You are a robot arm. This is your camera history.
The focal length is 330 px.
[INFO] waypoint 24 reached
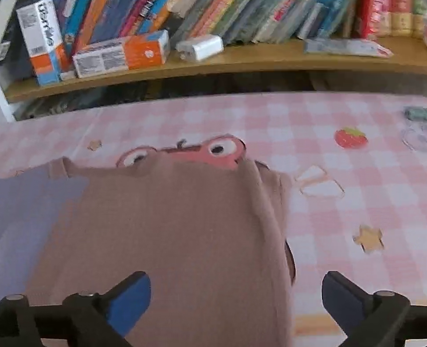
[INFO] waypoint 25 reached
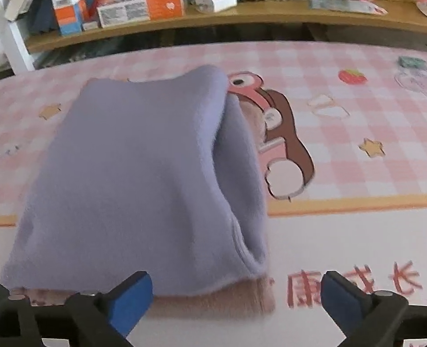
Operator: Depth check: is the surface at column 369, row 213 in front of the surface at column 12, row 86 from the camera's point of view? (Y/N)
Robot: Y
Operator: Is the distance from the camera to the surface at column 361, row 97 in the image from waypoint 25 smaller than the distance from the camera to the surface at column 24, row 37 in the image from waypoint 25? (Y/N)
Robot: Y
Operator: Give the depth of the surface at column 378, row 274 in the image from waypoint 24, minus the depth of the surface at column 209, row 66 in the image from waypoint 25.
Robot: -9.8 cm
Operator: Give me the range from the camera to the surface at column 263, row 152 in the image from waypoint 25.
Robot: 30.8 cm
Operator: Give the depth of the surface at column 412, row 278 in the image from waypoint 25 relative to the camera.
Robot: 20.0 cm
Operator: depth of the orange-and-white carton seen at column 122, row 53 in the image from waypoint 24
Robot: 46.4 cm
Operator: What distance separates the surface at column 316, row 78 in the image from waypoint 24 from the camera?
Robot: 57.9 cm
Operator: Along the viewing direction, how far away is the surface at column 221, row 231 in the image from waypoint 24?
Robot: 24.6 cm
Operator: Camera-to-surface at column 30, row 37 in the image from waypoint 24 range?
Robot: 44.9 cm
